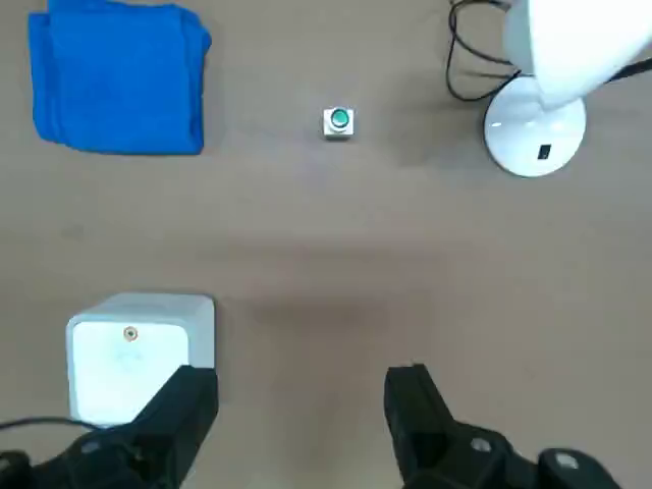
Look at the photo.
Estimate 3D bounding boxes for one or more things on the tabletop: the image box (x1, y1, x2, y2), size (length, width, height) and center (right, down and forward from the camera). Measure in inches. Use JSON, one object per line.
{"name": "white plastic box", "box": [322, 107, 355, 140], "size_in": [1.5, 1.3, 3.0], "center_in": [0.5, -6.0, 19.9]}

